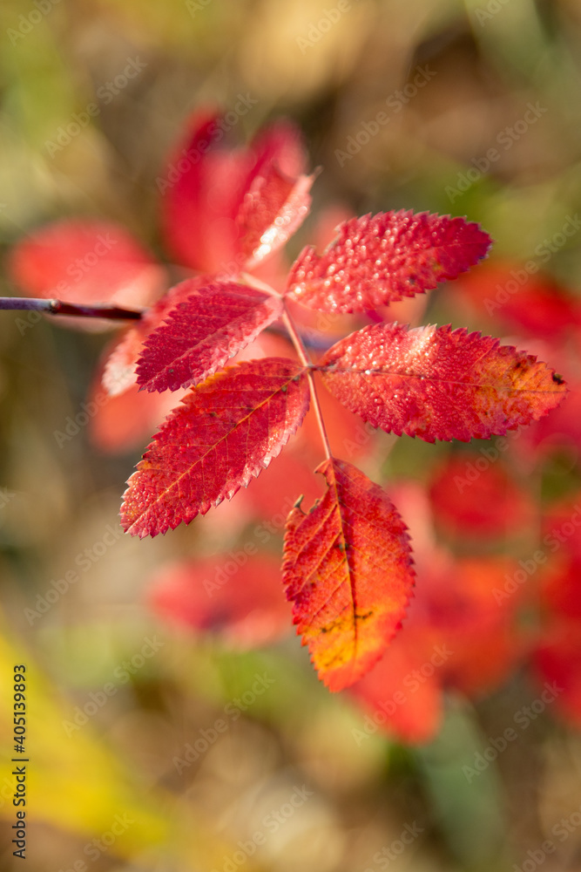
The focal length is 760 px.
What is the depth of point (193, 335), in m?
0.09
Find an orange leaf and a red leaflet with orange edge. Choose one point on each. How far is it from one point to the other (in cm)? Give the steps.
Orange leaf: at (347, 574), depth ~ 9.3 cm
Red leaflet with orange edge: at (439, 381), depth ~ 8.7 cm
Gap in the image plane ~ 2.5 cm
Depth gap = 9.3 - 8.7 = 0.6 cm
Straight-line distance = sqrt(gap in the image plane**2 + depth gap**2) = sqrt(2.5**2 + 0.6**2) = 2.6 cm
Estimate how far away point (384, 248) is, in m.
0.09
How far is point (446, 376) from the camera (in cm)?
8.6
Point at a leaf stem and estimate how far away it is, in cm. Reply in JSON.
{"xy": [310, 376], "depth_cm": 9.6}
